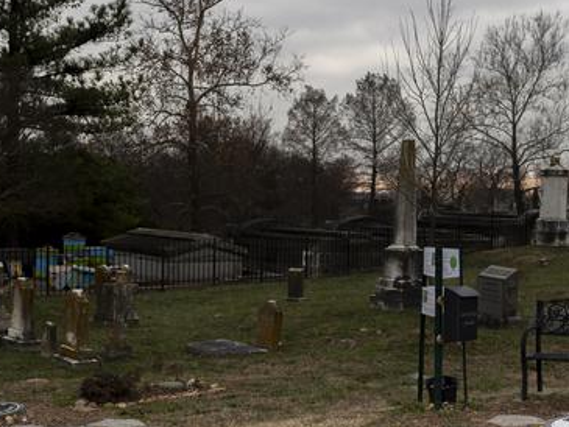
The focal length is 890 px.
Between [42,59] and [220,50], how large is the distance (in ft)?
19.8

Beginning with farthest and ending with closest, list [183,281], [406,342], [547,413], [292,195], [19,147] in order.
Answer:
1. [292,195]
2. [183,281]
3. [19,147]
4. [406,342]
5. [547,413]

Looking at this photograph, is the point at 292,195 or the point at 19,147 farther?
the point at 292,195

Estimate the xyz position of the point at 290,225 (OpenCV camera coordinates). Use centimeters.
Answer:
(22, 44, 3196)

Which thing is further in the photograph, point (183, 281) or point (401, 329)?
point (183, 281)

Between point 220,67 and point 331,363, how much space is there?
57.9ft

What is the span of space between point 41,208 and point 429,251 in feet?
44.2

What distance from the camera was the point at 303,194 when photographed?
39.4 meters

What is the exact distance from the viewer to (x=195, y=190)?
26989 millimetres

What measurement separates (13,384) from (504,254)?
16265mm

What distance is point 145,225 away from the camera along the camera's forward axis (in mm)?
30733

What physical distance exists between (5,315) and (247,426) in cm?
657

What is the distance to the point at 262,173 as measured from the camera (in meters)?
37.6

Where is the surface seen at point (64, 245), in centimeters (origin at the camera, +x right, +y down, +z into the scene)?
(-569, 84, 2296)

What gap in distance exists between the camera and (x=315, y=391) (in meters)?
8.95

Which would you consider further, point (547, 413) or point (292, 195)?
point (292, 195)

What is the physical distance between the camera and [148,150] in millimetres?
27375

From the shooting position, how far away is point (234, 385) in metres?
9.45

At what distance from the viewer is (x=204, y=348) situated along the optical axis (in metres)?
11.7

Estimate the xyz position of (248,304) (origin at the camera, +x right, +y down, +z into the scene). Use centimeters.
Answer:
(-69, 176, 1693)

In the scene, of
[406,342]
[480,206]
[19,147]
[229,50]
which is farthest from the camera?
[480,206]

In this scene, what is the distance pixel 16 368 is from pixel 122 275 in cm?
271

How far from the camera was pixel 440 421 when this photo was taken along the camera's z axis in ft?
23.9
